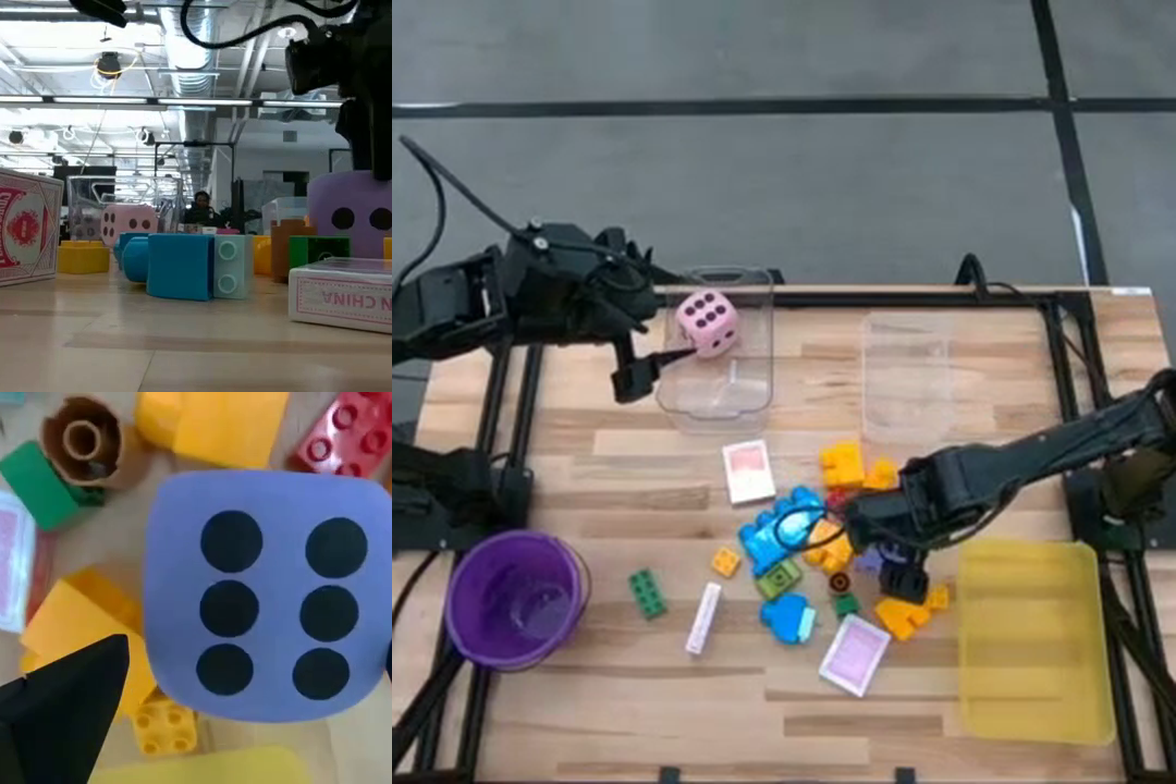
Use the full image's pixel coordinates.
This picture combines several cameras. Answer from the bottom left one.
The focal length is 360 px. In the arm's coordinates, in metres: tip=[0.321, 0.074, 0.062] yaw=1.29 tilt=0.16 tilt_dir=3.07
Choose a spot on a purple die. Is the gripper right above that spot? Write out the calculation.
Purple die: at (272, 593)
Where the gripper would land: (262, 650)
Gap right in the image ≈ 0.003 m
Gap up in the image ≈ 0.020 m
Image right, in the arm's axes = (cos(yaw), sin(yaw)) = (cos(1.29), sin(1.29)) = (0.277, 0.961)
Image up, in the arm's axes = (-sin(yaw), cos(yaw)) = (-0.961, 0.277)
Move = gap right × image right + gap up × image up = 0.003 × (0.277, 0.961) + 0.020 × (-0.961, 0.277) = (-0.018, 0.008) m
New position = tip + move = (0.321, 0.074) + (-0.018, 0.008) = (0.303, 0.082) m
Length of the move = √((-0.018)² + 0.008²) = 0.01970 m
Lined up (within 0.02 m)? 0.01970 < 0.02, so yes
